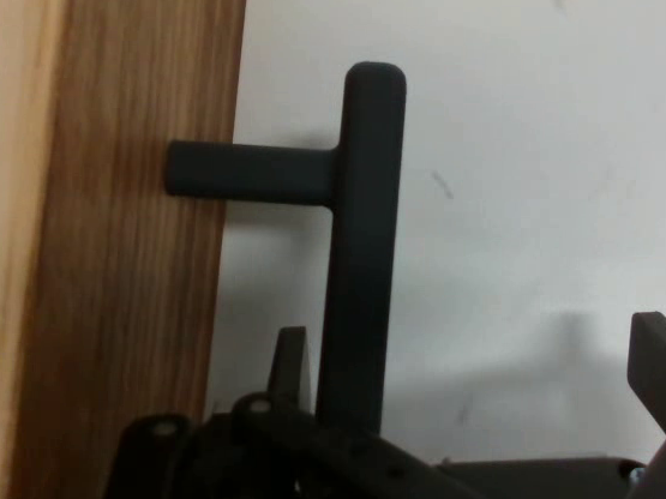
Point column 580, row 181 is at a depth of 22 cm.
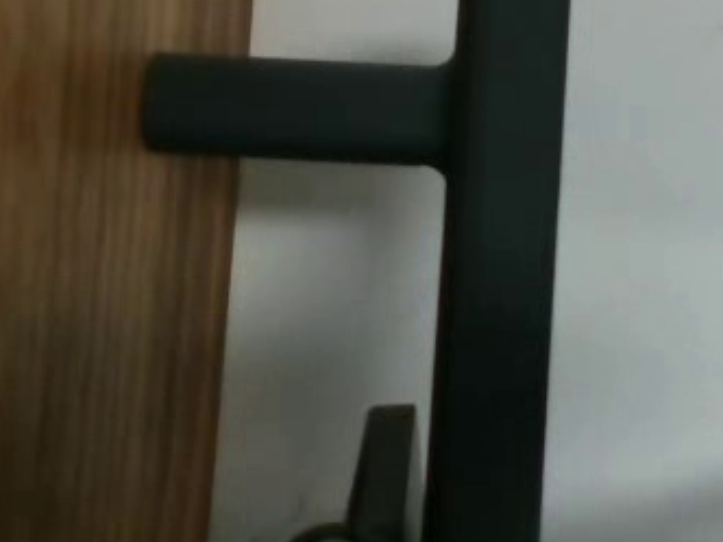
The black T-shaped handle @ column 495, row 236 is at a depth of 16 cm.
